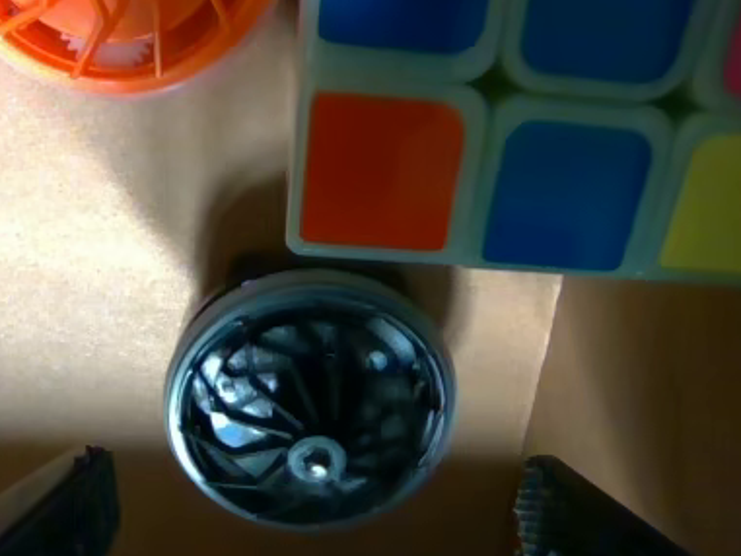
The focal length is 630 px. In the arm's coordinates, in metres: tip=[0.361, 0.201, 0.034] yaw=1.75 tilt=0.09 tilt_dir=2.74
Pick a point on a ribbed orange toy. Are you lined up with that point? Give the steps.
Ribbed orange toy: pixel (113, 2)
Going straight down, the gripper lands at: (307, 434)
Error right in the picture ~ -0.026 m
Error up in the picture ~ 0.070 m
Picture right, in the arm's axes = (cos(yaw), sin(yaw)) = (cos(1.75), sin(1.75)) = (-0.178, 0.984)
Picture up, in the arm's axes = (-sin(yaw), cos(yaw)) = (-0.984, -0.178)
Move = error right * picture right + error up * picture up = -0.026 * (-0.178, 0.984) + 0.070 * (-0.984, -0.178) = (-0.064, -0.038) m
Goal = tip + move = (0.361, 0.201) + (-0.064, -0.038) = (0.297, 0.163) m
Length of the move = sqrt((-0.064)**2 + (-0.038)**2) = 0.074 m
Lined up (within 0.02 m)? 0.074 >= 0.02, so no
